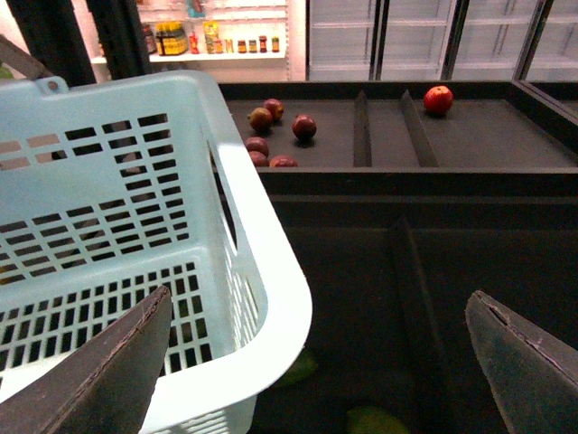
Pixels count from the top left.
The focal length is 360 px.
What depth would a depth sensor at the camera report for the spot at 492,347?
About 8.9 cm.
Give the 3D distance separating the spot at 559,348 and the spot at 496,354.
About 1.5 cm.
nearer the camera? the spot at 42,134 or the spot at 153,389
The spot at 153,389.
How far away from the viewer does the spot at 559,348 sit?
About 7.5 cm.
What's the depth to the spot at 496,354?
About 8.7 cm.
Please identify which of the spot at 564,379 and the spot at 106,152 is nearest the camera.
The spot at 564,379.
